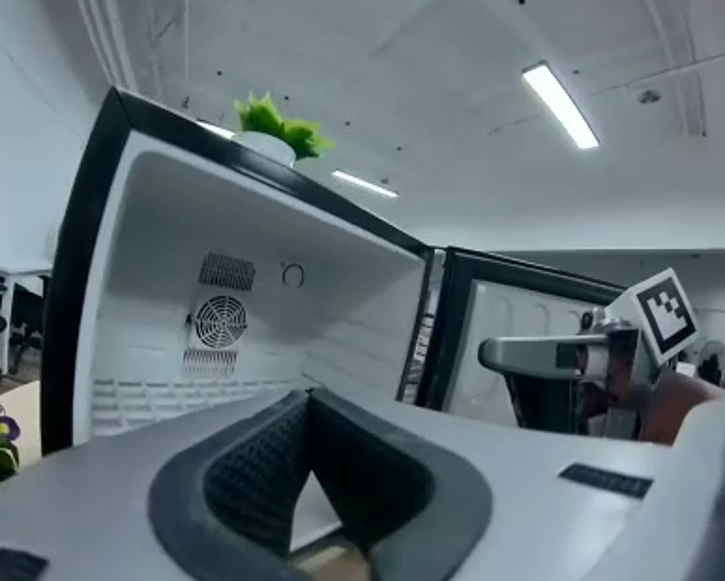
[request] Tell me: pixel (223,358) or pixel (169,74), which is nearer the camera? Tell me briefly.
[reply] pixel (223,358)
[request] How far away from the viewer does pixel (371,62) sit? Tell me briefly.
[reply] Maybe 258 cm.
[request] depth from camera for pixel (304,203)
Tell me briefly.
[reply] Depth: 23 cm.
[request] Give me the range from the camera to pixel (547,188). Tell me briefly.
[reply] 363 cm.
[request] Is it more than 20 cm from the camera to pixel (265,257)?
[reply] yes
[request] What's the distance from my viewpoint to pixel (441,137)? Tell me briefly.
[reply] Maybe 383 cm.
